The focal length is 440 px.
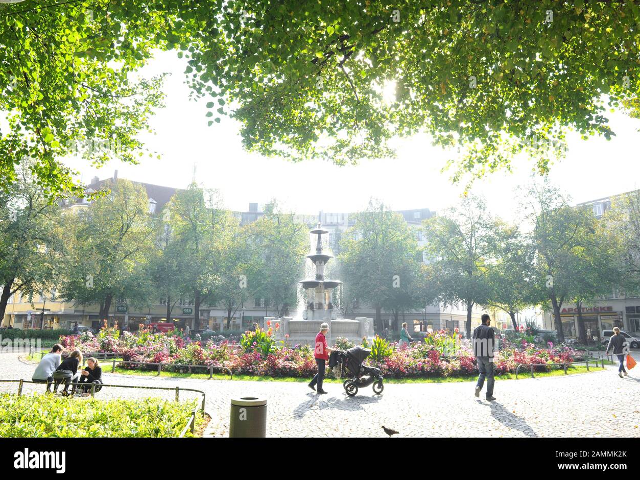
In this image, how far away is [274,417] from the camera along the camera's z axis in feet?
26.4

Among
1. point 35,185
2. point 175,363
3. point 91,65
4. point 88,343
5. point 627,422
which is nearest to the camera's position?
point 627,422

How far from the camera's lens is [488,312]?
62.6 metres

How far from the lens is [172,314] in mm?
63641

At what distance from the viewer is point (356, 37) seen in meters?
8.22

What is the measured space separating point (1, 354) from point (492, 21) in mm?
26157

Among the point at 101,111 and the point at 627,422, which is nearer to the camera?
the point at 627,422

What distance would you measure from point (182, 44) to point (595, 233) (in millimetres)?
41832

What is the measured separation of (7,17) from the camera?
27.9ft

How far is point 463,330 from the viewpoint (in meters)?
69.6

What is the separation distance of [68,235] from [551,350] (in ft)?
120

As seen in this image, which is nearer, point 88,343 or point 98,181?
point 88,343

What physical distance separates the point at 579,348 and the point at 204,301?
124 ft

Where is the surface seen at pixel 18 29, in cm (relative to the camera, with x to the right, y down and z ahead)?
(-608, -425, 883)

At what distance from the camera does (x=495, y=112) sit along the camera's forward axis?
35.8 feet

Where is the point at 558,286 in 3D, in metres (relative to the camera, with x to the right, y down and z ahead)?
(21.03, 4.14, 38.68)

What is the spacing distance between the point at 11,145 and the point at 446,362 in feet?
49.0

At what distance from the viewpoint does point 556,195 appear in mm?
42298

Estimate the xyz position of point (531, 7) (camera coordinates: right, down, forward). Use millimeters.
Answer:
(3493, -3833, 7211)

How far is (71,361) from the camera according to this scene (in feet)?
34.0

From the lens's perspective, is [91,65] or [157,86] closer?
[91,65]

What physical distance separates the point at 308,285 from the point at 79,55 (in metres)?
17.2

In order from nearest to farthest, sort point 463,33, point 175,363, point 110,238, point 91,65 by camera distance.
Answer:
point 463,33, point 91,65, point 175,363, point 110,238
